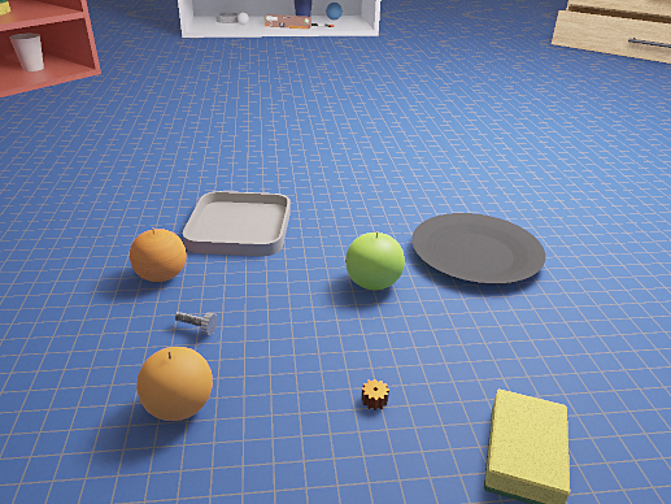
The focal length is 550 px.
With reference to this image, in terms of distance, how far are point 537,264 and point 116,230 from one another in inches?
26.11

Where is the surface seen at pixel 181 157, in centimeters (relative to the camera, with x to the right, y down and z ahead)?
(-32.2, -19.6, 114.2)

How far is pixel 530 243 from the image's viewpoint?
0.866 metres

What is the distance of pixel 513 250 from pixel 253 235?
410mm

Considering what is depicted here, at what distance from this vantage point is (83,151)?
1.158 metres

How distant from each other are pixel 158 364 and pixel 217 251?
1.030ft

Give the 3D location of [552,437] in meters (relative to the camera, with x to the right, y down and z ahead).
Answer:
(0.210, 0.180, 0.537)

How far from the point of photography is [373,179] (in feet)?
3.528

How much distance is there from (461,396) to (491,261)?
11.14 inches

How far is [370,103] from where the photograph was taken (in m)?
1.460

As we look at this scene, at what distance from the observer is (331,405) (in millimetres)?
600

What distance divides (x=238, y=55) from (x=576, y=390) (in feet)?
5.198

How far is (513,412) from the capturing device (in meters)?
0.561

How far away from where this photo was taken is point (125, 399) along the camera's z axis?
598 mm

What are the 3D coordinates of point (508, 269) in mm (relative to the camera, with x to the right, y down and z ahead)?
(255, 26, 822)

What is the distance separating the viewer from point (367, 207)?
982mm

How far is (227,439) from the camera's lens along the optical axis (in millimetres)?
558
